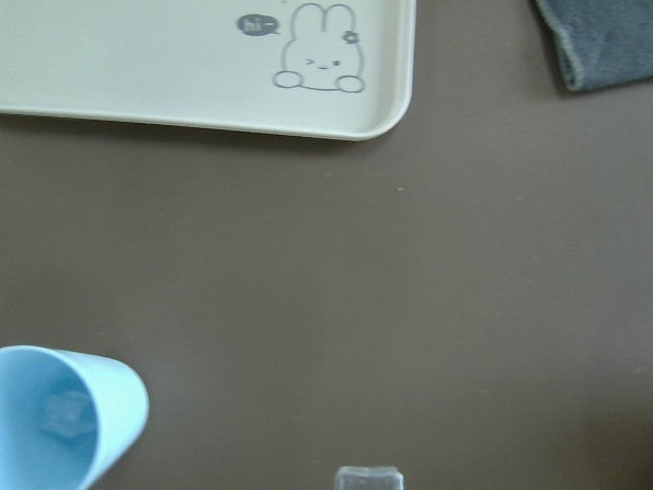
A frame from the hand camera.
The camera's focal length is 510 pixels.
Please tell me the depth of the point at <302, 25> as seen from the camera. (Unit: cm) 34.2cm
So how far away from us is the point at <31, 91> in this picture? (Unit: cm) 33.7cm
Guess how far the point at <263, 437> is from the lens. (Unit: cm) 29.8cm
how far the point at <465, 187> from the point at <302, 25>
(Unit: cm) 15.3cm
